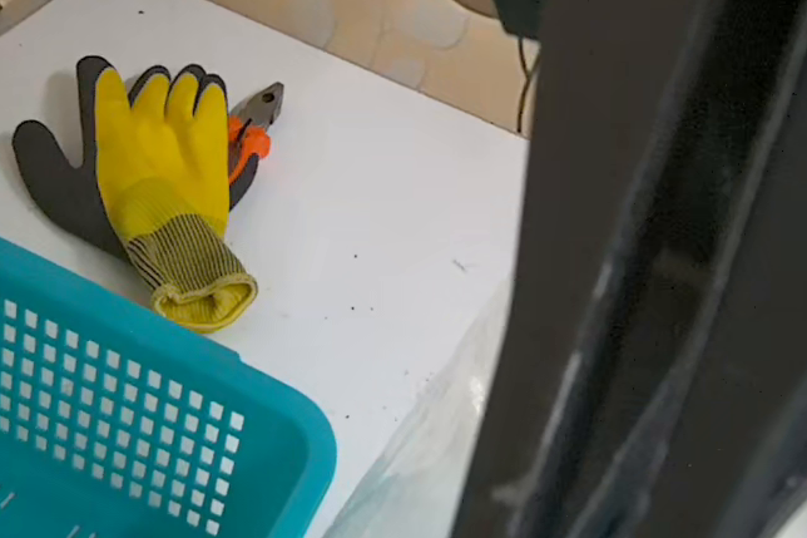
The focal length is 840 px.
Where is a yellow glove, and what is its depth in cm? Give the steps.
Pixel: (159, 122)
Opposite edges: (106, 209), (228, 189)
Span in the image = sqrt((228 - 106)^2 + (209 - 189)^2) = 124 px
True span: about 7.6 cm
Depth = focal length * true span / span in the image = 840 * 7.6 / 124 = 51.5 cm
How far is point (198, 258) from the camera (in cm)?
50.5
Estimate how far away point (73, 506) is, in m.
0.42
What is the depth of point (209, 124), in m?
0.58
